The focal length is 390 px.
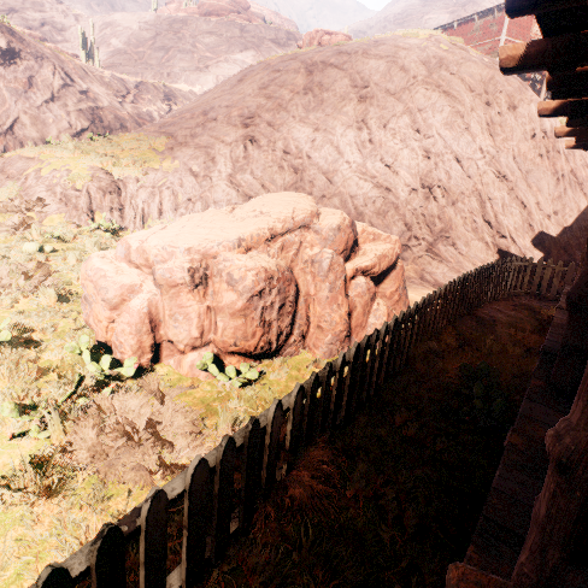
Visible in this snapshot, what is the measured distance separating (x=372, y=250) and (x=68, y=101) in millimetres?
28405

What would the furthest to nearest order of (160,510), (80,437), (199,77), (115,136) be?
1. (199,77)
2. (115,136)
3. (80,437)
4. (160,510)

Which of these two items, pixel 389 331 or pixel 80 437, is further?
pixel 389 331

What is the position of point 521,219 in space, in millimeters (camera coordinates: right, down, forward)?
(6980, -2292, 11384)

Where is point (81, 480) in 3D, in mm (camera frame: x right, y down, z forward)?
(-1731, 1502, 3393)

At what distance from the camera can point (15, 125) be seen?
22.3 m

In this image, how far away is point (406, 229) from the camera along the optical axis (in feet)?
36.5

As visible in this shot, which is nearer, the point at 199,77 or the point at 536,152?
the point at 536,152

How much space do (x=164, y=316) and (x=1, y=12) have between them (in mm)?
71985

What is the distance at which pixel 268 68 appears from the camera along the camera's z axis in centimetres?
1724

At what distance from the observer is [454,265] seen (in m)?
10.5

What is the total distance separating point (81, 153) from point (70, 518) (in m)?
13.5

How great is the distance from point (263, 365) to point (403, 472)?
2.22 m

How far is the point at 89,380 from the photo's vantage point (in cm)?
454

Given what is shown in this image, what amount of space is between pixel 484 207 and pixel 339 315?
27.4 ft

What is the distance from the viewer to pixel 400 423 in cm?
445

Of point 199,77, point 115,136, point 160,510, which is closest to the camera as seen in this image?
point 160,510

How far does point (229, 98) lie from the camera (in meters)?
16.5

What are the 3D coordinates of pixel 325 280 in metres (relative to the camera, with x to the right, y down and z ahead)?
(0.46, -0.21, 5.47)

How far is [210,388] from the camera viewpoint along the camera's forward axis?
15.5 ft

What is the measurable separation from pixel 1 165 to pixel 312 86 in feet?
38.3

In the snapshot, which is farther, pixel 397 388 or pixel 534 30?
pixel 534 30

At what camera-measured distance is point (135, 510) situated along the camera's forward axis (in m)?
2.20
